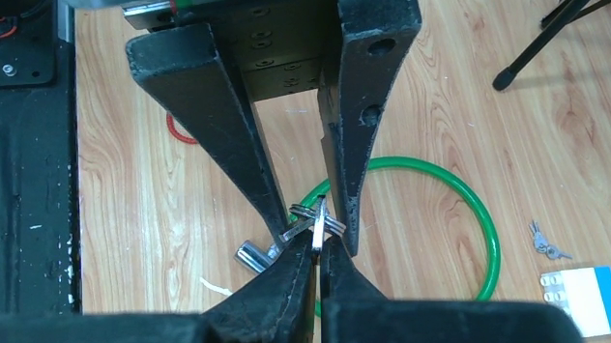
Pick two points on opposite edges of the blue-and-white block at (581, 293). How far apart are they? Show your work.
True span ≈ 6.4 cm
Endpoints: (577, 269), (589, 336)
Apparent span = sqrt((589 - 577)^2 + (336 - 269)^2) = 68 px
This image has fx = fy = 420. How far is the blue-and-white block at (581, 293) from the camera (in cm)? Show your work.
Distance = focal length * true span / apparent span = 420 * 6.4 / 68 = 39.5 cm
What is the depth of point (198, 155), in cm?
40.7
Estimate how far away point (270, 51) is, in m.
0.130
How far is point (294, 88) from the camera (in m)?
0.177
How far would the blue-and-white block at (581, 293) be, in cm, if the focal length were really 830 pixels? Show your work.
Distance = focal length * true span / apparent span = 830 * 6.4 / 68 = 78.1 cm
